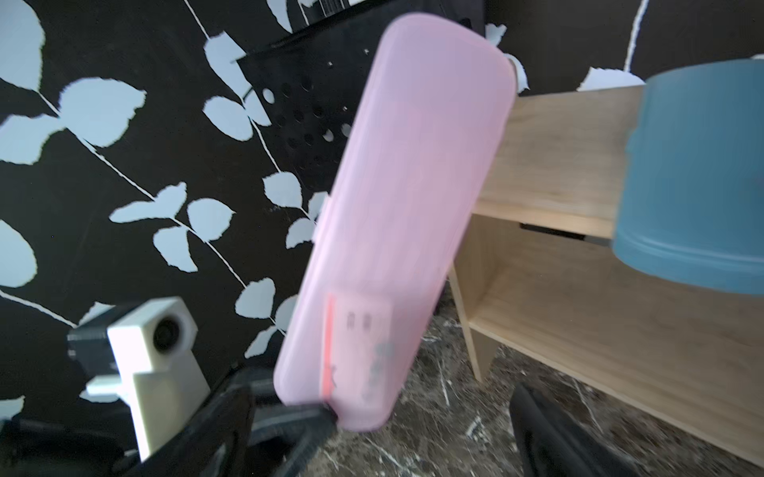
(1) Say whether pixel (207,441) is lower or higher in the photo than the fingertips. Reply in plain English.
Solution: In the photo, pixel (207,441) appears lower than the fingertips.
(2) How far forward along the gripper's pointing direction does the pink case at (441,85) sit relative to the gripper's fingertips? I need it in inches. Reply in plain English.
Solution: In the gripper's forward direction, the gap from the tips to the pink case at (441,85) measures 2.7 in.
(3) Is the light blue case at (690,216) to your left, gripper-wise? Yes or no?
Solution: No
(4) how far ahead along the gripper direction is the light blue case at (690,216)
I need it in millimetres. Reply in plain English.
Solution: In the pointing direction, the distance still to close between the jaws and the light blue case at (690,216) is 70 mm.
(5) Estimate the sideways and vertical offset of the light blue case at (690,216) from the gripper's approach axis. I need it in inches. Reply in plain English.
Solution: The sideways and vertical offset from the gripper's axis to the light blue case at (690,216) is 6.4 in right and 1.5 in up.
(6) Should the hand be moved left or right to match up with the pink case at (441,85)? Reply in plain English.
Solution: Relative to the end effector, the pink case at (441,85) falls on the right.
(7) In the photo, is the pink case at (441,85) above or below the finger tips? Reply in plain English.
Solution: The pink case at (441,85) appears above the finger tips in the photo.
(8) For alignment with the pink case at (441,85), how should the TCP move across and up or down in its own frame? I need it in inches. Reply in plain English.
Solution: The alignment correction needed for the pink case at (441,85) in the tool frame is 1.0 in right and 3.7 in up.
